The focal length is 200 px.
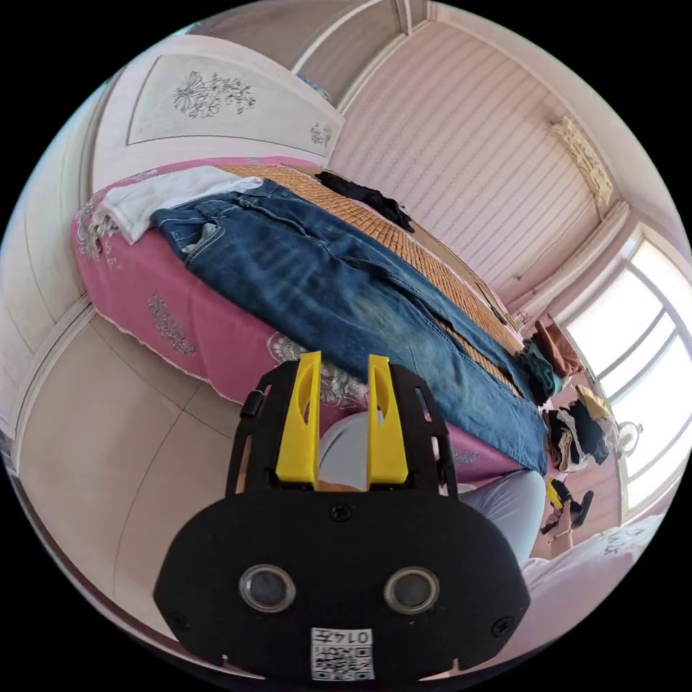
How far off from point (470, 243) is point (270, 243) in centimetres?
256.1

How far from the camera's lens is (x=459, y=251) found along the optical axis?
6.911ft

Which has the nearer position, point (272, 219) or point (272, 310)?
point (272, 310)

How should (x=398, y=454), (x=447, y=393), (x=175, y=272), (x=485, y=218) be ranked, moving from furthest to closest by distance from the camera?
(x=485, y=218) → (x=447, y=393) → (x=175, y=272) → (x=398, y=454)

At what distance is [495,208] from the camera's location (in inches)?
62.12

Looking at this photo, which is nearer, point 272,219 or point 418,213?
point 272,219

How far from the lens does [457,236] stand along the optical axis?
1.988m

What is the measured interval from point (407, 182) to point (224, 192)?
220.1cm

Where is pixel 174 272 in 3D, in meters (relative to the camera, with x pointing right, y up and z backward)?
(-0.303, 0.139, -0.260)

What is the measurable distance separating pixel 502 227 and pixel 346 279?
2.592 m

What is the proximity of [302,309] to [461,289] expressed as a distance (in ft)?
3.611

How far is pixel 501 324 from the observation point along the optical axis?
1258 mm

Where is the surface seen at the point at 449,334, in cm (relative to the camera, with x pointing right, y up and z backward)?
(27.6, 5.1, -51.3)

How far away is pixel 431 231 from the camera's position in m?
2.053

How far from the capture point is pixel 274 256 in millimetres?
337

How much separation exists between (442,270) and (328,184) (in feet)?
3.064

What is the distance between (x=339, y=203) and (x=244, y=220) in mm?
728

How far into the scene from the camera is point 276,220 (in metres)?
0.403

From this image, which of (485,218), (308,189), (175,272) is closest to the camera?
(175,272)

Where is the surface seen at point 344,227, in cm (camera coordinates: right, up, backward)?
(-0.9, 37.2, -53.8)

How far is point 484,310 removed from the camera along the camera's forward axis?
3.679 ft

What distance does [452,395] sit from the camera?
38.6 centimetres
